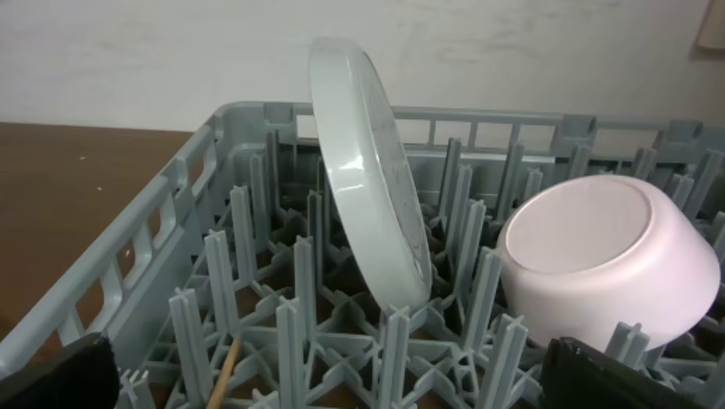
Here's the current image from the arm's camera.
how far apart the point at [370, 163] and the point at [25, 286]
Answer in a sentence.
The Euclidean distance from the point at [370, 163] to the point at [25, 286] measures 30.7 cm.
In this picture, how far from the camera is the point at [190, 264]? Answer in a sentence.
The estimated depth of the point at [190, 264] from the camera is 32.3 cm.
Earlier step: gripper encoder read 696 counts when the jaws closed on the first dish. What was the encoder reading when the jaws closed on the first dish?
696 counts
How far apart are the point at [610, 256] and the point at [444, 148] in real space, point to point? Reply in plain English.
Straight-line distance, the point at [610, 256] to the point at [444, 148]: 17.8 cm.
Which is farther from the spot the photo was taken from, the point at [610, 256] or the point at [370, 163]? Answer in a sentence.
Of the point at [610, 256] and the point at [370, 163], the more distant from the viewpoint is the point at [610, 256].
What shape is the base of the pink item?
Its base is round.
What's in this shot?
A grey plastic dish rack with upright pegs holds a white round dish on edge and a pale pink bowl tipped over, with dark gripper tips at the bottom corners.
